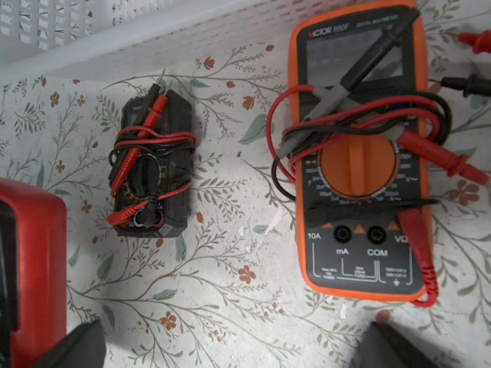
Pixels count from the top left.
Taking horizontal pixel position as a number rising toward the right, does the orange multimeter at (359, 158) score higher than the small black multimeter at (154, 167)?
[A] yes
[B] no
[A] yes
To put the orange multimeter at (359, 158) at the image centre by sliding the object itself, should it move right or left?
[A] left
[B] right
[A] left
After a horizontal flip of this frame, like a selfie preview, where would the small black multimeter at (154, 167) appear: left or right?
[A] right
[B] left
[A] right
